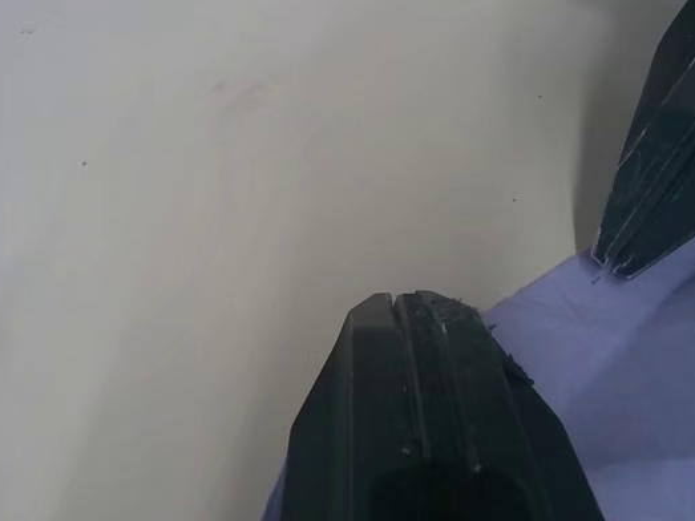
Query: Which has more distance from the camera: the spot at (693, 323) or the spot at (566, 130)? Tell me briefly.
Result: the spot at (566, 130)
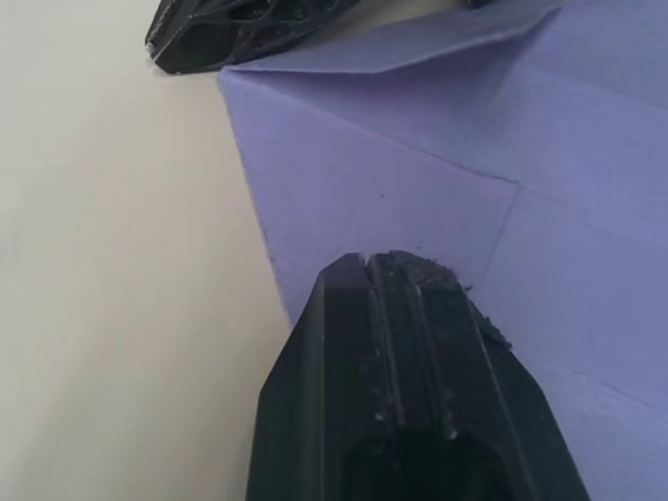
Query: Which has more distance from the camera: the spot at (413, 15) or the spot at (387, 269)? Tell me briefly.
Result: the spot at (413, 15)
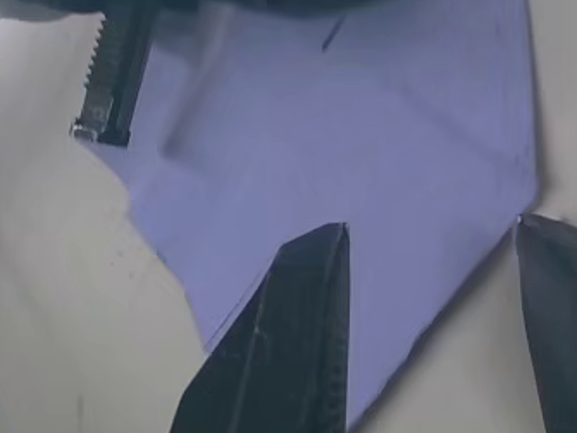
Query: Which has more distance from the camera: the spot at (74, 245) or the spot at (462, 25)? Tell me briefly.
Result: the spot at (74, 245)
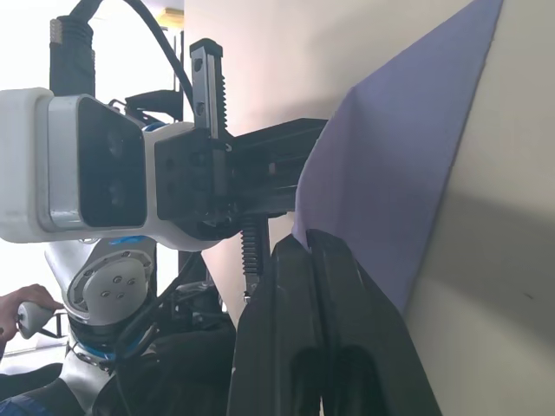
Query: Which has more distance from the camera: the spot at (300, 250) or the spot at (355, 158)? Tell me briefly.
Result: the spot at (355, 158)
